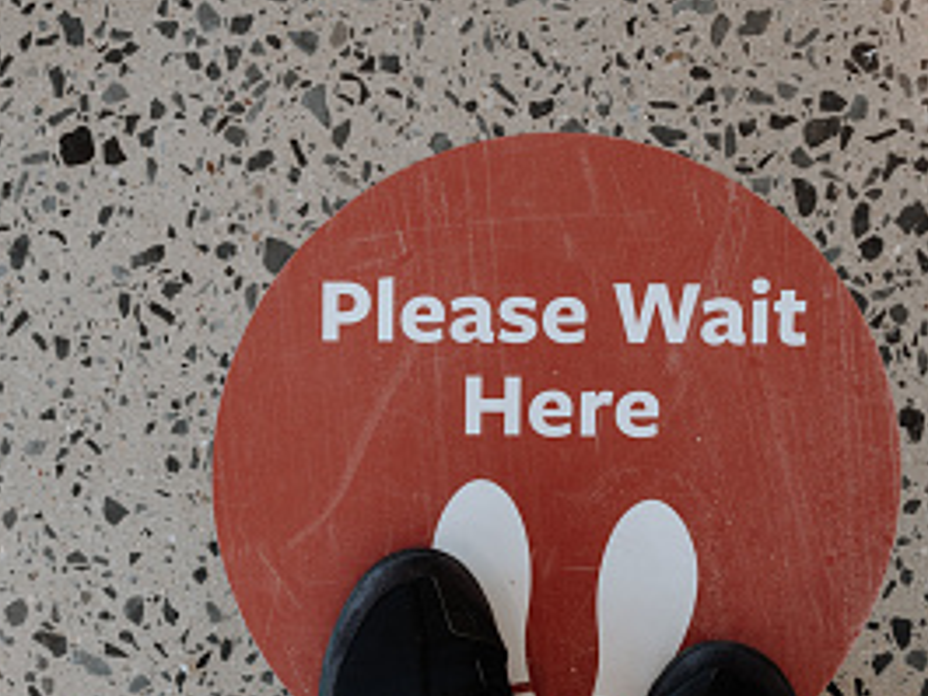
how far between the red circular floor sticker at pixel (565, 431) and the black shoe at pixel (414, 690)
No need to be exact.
about 16 centimeters
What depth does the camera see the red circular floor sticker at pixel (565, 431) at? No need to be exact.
about 86 centimeters
